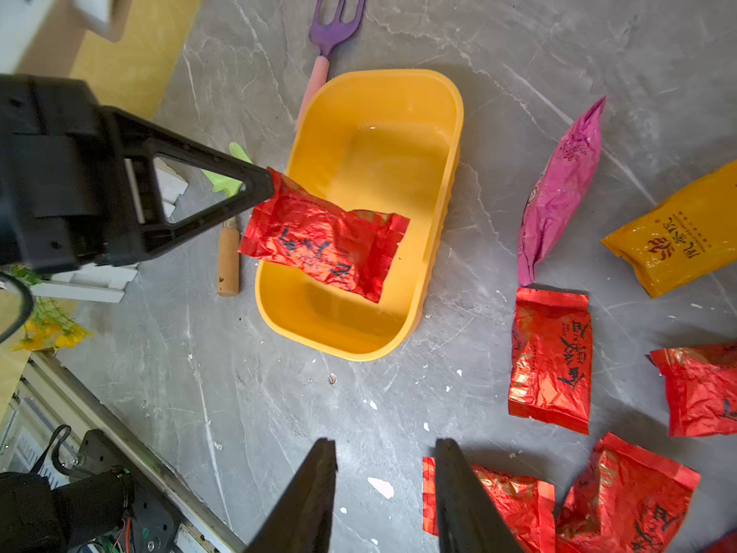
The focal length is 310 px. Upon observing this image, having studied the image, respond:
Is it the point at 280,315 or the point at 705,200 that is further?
the point at 280,315

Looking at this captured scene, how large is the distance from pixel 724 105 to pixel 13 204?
17.63 inches

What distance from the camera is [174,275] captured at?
0.445 metres

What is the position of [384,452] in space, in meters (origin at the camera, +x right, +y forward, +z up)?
(0.016, 0.293, -0.155)

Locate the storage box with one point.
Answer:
(452, 144)

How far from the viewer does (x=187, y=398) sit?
39.6 centimetres

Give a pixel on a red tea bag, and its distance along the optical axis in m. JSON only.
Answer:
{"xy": [325, 242], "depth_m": 0.186}

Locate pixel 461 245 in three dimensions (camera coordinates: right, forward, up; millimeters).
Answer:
(92, 301, 28)

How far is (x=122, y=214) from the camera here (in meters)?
0.147

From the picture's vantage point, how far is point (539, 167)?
0.288m

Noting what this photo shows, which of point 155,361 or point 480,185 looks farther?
point 155,361

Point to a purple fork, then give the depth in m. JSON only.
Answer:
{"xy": [335, 24], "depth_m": 0.412}

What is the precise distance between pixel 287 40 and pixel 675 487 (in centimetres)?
60.0

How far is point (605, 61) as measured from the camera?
0.931 feet

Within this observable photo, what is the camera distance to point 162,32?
21.95 inches

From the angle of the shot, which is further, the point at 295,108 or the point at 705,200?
the point at 295,108

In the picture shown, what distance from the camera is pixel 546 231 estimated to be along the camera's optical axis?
23.0cm

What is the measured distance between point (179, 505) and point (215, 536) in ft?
0.198

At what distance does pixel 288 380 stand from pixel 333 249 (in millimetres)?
213

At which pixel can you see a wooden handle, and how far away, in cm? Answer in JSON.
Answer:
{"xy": [228, 259], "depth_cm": 38.9}

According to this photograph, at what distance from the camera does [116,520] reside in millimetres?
371
